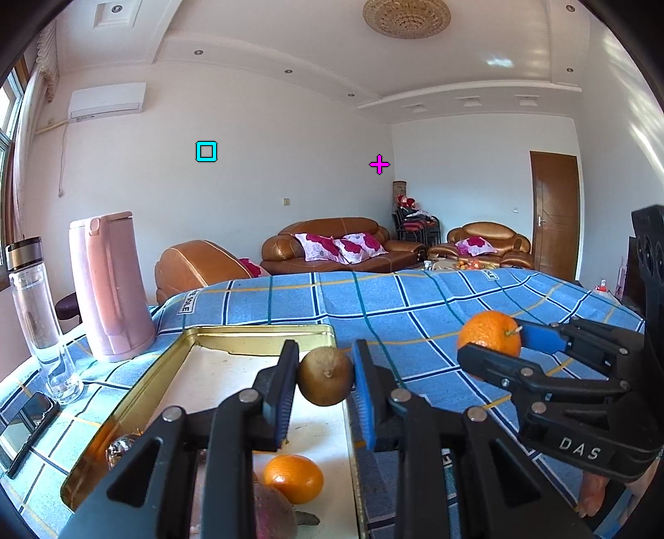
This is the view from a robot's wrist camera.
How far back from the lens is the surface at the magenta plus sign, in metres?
4.07 m.

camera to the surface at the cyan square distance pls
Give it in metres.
2.13 m.

